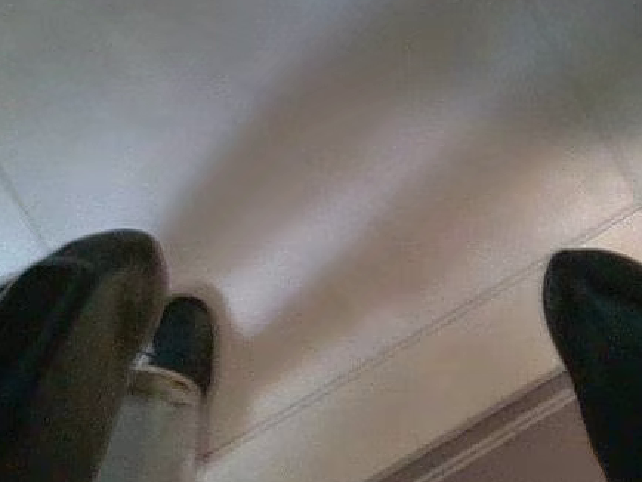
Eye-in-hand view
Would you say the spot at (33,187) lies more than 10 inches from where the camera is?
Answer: Yes.
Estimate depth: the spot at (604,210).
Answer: About 667 millimeters.
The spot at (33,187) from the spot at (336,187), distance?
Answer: About 322 millimeters.
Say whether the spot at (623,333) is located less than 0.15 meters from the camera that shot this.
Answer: Yes.
